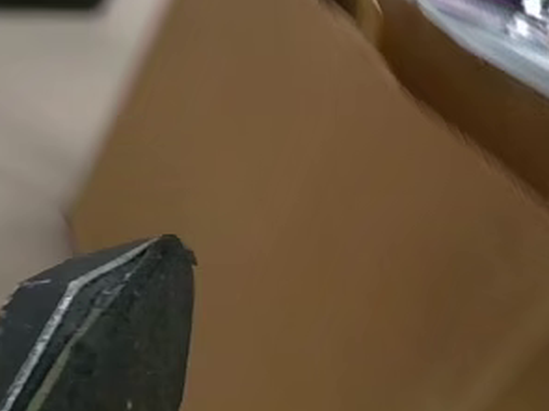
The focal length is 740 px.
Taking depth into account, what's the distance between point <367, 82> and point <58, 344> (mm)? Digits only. 119
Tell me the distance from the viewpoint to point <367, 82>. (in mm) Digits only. 171
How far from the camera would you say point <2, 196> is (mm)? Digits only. 328
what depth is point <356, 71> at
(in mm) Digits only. 174
